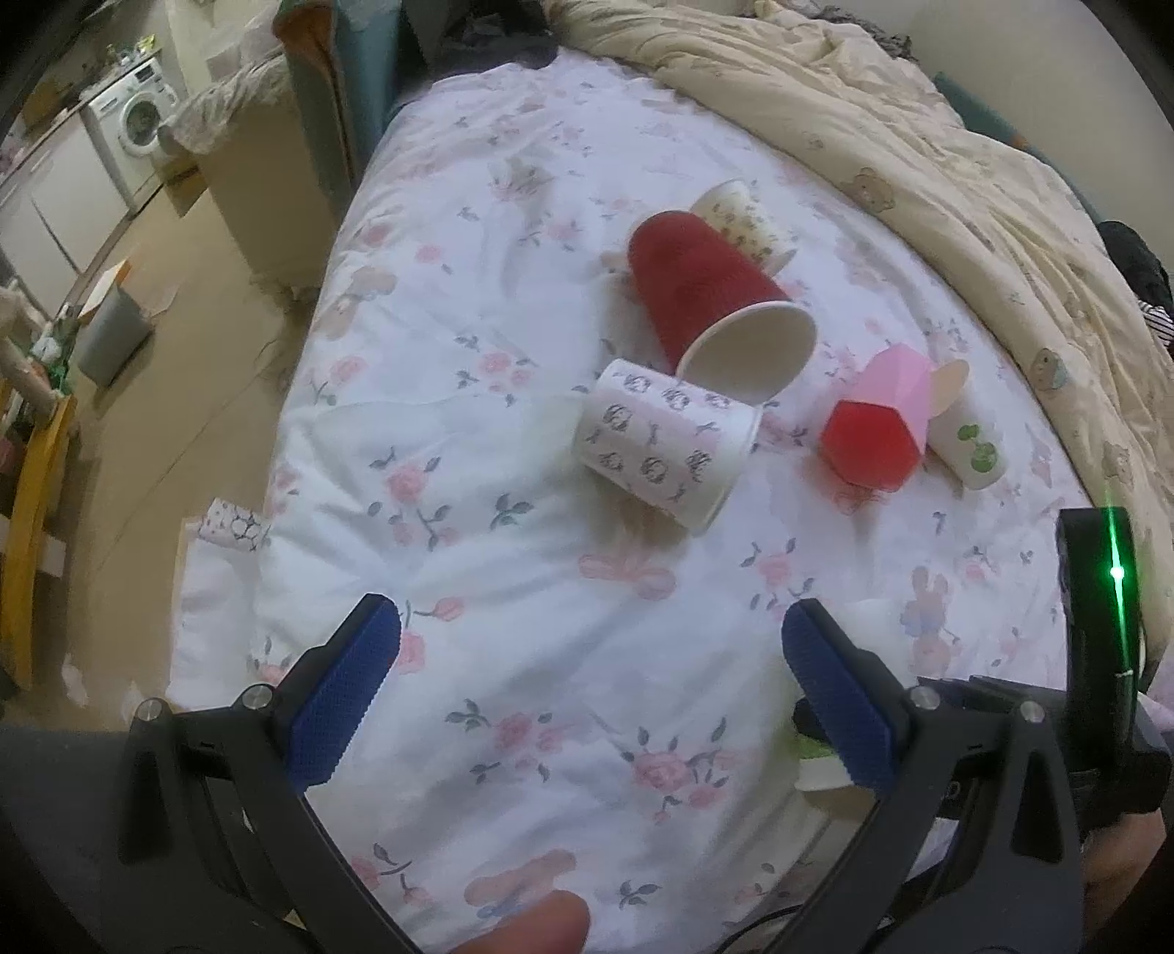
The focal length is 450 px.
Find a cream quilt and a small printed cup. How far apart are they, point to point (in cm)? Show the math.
Cream quilt: pixel (886, 164), depth: about 35.0 cm
Small printed cup: pixel (674, 442), depth: about 18.4 cm
Difference in the image plane: about 46.7 cm
Depth difference = 35.0 - 18.4 = 16.6 cm
Distance = sqrt(difference in the image plane^2 + depth difference^2) = sqrt(46.7^2 + 16.6^2) = 49.6 cm
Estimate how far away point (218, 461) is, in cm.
69.0
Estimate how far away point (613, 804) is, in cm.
16.4
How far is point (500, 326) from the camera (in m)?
0.267
